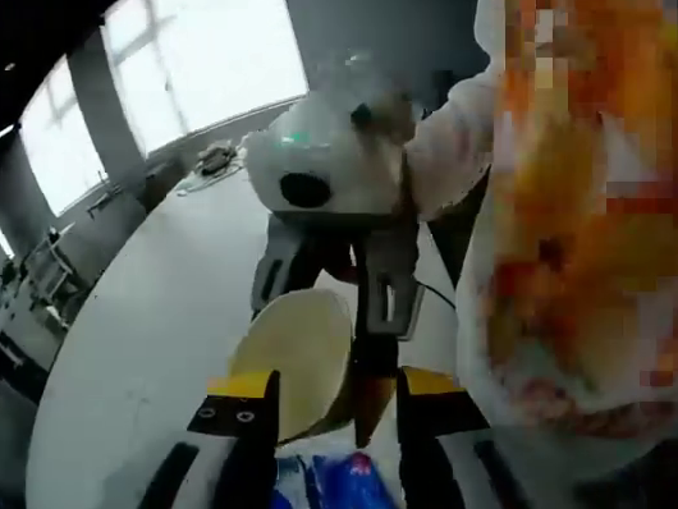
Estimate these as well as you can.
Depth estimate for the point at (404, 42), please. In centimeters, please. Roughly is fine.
150

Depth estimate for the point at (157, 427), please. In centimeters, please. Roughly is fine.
32

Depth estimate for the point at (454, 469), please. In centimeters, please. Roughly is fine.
4

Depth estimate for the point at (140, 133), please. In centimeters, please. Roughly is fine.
191

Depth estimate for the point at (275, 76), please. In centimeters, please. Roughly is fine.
177

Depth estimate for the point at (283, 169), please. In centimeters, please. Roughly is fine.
11

